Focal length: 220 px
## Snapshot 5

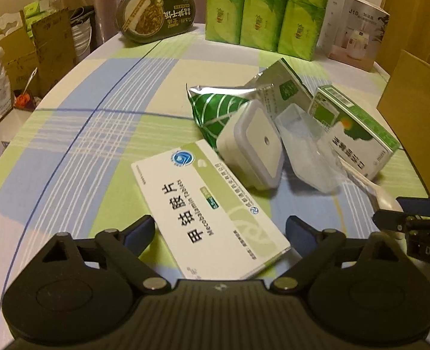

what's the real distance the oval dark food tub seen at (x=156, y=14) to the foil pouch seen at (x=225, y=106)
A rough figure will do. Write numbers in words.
thirty-six centimetres
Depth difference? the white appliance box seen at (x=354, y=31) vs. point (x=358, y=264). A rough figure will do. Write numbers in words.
thirty-one centimetres
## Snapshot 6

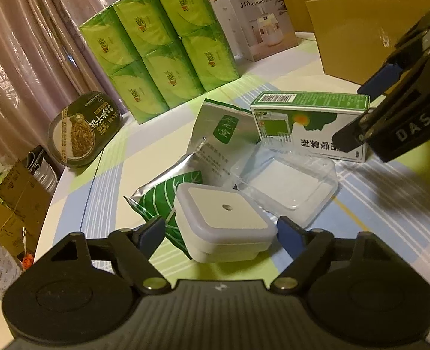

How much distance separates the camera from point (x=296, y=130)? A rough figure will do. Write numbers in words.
twenty centimetres
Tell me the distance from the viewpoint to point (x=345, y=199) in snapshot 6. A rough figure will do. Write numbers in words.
sixteen centimetres
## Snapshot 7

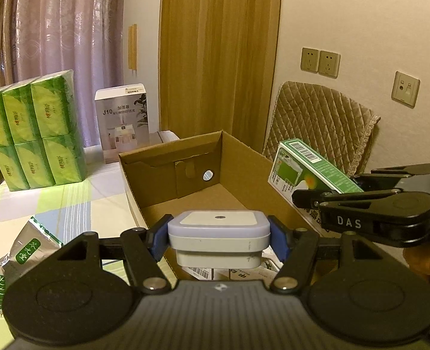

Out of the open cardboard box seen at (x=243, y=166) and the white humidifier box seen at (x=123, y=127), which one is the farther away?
the white humidifier box
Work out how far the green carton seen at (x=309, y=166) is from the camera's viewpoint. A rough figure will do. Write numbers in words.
twenty centimetres
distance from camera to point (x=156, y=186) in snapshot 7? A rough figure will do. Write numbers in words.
forty-two centimetres
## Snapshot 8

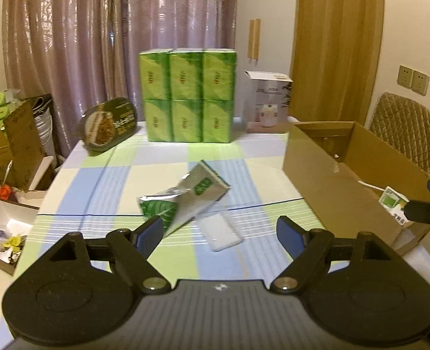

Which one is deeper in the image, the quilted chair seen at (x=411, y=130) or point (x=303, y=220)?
the quilted chair seen at (x=411, y=130)
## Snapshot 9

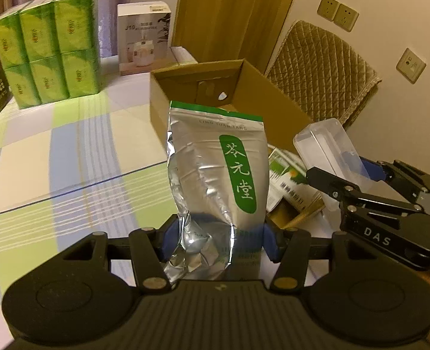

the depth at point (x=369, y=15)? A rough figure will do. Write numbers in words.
forty-seven centimetres
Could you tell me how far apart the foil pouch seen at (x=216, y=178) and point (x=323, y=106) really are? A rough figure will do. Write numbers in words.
seventy-six centimetres
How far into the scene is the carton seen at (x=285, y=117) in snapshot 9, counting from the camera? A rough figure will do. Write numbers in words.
forty centimetres
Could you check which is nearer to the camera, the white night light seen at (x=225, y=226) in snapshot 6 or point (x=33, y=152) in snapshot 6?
the white night light seen at (x=225, y=226) in snapshot 6
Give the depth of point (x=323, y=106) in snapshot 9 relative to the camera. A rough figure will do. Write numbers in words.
seventy-three centimetres
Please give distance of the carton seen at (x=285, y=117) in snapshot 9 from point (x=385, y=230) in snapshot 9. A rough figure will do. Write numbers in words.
thirty-three centimetres
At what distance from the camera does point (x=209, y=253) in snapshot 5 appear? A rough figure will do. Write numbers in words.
thirteen centimetres
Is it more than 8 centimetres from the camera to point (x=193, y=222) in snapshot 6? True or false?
true
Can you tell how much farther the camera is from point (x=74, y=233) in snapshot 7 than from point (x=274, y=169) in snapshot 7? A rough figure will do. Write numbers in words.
ten centimetres
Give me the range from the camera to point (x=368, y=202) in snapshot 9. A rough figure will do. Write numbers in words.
thirteen centimetres
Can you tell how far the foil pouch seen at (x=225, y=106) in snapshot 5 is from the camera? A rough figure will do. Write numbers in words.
twenty centimetres
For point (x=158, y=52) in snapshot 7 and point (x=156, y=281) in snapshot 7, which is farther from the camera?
point (x=158, y=52) in snapshot 7
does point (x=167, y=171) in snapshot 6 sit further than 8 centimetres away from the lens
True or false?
true
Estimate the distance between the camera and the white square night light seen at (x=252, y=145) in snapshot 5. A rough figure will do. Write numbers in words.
eighteen centimetres
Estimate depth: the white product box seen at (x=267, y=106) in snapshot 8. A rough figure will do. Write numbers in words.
sixty-five centimetres
